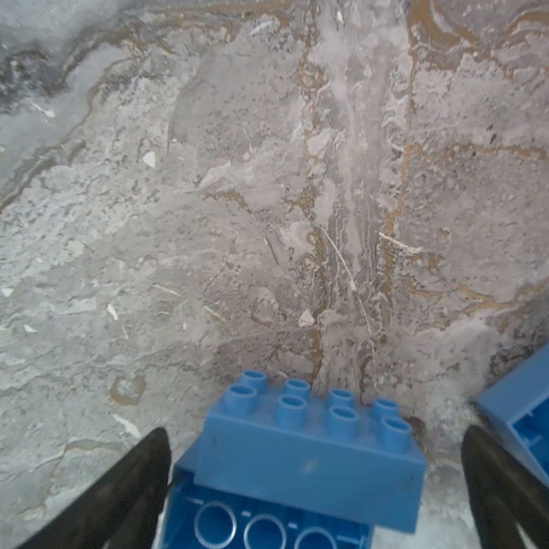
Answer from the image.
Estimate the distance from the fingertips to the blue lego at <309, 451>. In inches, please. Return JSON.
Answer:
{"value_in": 0.3}
